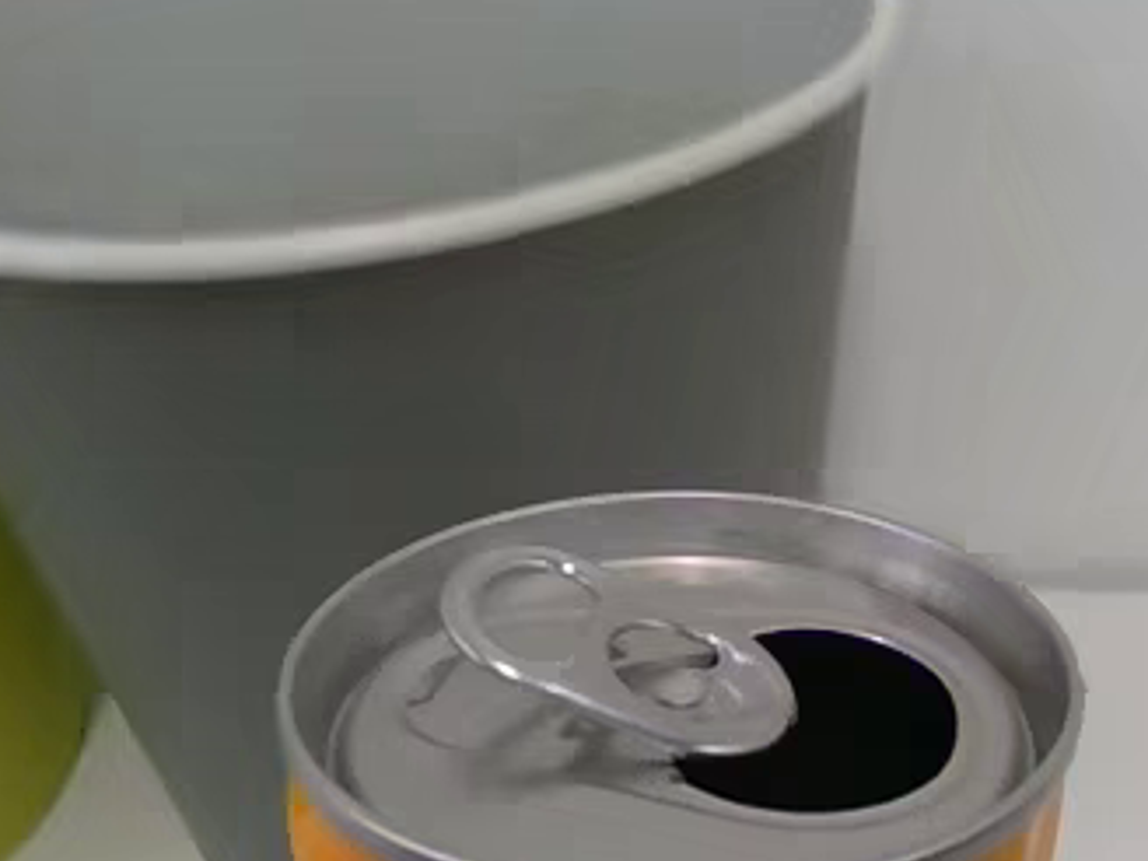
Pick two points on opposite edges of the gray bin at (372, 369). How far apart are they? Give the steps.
Physical span: about 18.7 cm
Edges: (15, 523), (894, 7)
Apparent span = sqrt((894 - 15)^2 + (523 - 7)^2) = 1019 px
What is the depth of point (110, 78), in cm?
32.5
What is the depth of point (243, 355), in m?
0.195
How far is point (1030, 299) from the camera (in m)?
0.405
